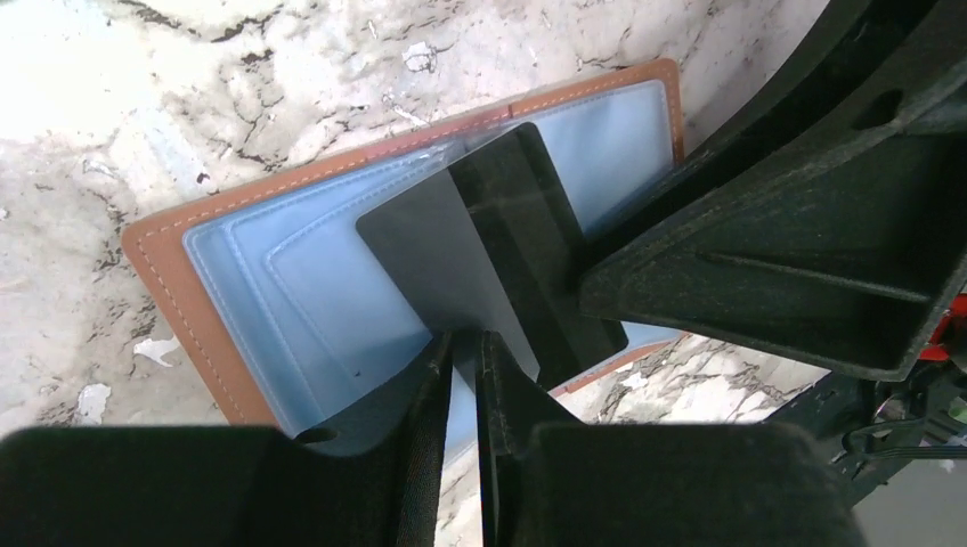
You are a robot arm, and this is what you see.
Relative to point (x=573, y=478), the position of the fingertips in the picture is higher.
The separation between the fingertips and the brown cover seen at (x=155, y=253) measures 8.3cm.
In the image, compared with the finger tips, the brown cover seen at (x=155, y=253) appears higher.
